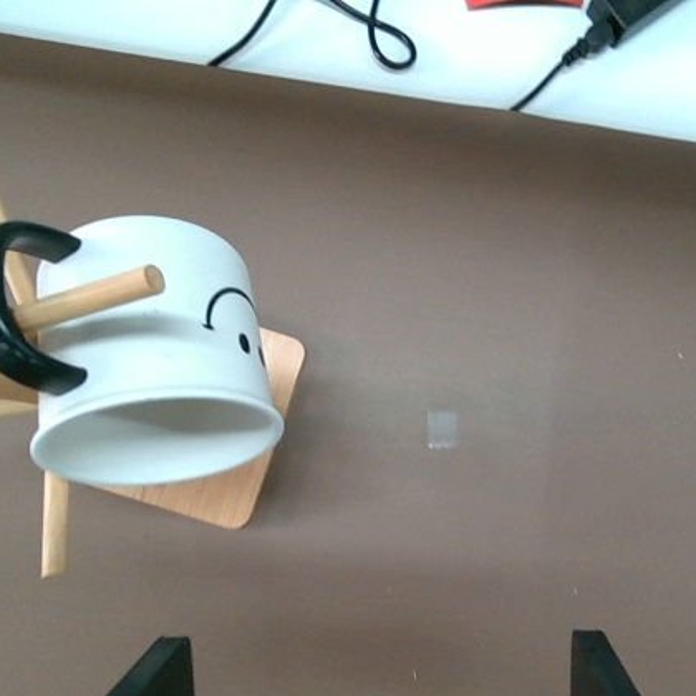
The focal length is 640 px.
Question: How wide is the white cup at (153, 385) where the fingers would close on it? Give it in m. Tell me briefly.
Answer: For the white cup at (153, 385), the width is 0.095 m.

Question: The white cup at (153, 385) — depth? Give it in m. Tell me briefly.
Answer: The white cup at (153, 385) sits 0.225 m from the camera.

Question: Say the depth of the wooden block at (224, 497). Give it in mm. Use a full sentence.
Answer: Along the camera's viewing axis, the wooden block at (224, 497) is 510 mm out.

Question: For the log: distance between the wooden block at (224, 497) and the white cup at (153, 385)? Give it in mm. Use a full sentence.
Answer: The estimated distance from the white cup at (153, 385) to the wooden block at (224, 497) is 303 mm.

